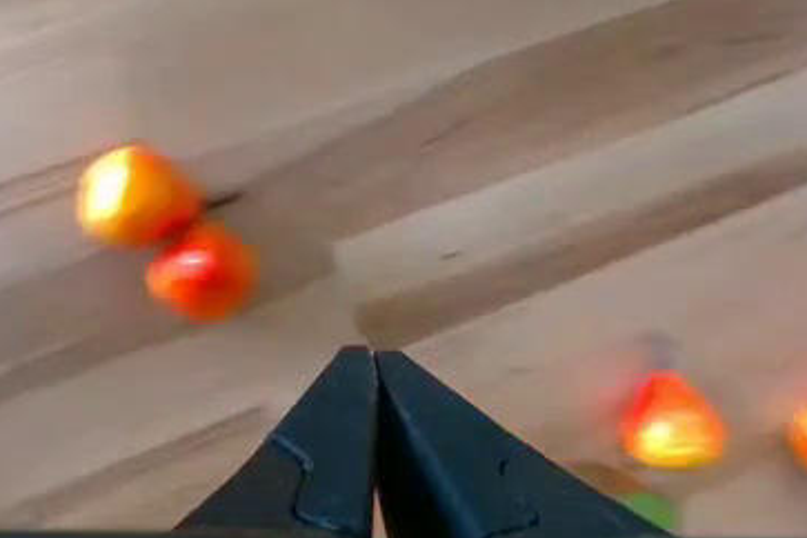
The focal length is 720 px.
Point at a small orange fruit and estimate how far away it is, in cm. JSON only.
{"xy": [141, 201], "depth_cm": 21.0}
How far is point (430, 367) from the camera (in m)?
0.258
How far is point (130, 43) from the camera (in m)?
0.236
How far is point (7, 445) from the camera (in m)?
0.228
